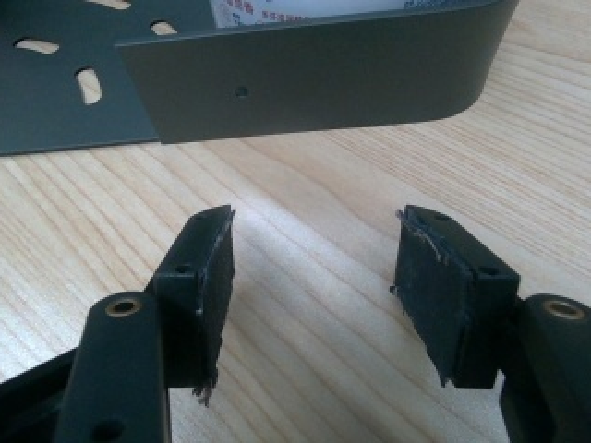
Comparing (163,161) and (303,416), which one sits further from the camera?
(163,161)

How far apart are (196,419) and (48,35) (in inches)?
7.22

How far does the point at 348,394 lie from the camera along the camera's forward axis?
0.322 feet

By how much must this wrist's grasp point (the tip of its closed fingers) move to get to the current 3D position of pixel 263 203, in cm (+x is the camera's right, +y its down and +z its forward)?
(-1.4, -1.2, 1.5)

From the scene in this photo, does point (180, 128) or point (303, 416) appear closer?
point (303, 416)

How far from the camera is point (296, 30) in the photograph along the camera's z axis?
107 mm

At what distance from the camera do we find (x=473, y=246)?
0.075 m

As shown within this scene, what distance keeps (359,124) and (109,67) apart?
0.108 metres

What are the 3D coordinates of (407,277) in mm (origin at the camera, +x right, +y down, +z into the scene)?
(25, 12, 90)

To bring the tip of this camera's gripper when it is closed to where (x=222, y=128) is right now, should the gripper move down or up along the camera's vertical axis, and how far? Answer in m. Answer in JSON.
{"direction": "up", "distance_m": 0.039}

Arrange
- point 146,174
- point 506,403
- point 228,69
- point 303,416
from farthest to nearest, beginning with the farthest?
point 146,174 > point 228,69 > point 303,416 > point 506,403

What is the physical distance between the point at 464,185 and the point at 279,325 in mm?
72

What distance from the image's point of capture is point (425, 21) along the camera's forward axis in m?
0.108

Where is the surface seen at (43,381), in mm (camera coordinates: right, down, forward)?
(-38, 24, 59)

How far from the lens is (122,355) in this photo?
0.175 ft

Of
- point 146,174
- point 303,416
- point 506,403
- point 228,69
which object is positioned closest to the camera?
point 506,403

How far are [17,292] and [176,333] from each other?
7.9cm

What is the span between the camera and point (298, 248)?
0.391 ft

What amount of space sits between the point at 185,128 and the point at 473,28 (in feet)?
0.303

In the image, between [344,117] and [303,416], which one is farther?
[344,117]

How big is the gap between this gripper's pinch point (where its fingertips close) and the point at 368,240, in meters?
0.019

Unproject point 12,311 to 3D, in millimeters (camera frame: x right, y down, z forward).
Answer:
(-83, 26, 113)

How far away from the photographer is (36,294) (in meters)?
0.116

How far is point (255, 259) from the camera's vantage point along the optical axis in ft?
0.387

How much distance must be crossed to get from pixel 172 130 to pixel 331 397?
0.099m

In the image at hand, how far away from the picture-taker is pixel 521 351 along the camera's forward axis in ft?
0.216

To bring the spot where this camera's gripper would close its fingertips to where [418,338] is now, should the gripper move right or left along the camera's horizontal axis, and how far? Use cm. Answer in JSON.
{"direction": "right", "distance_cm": 2.8}
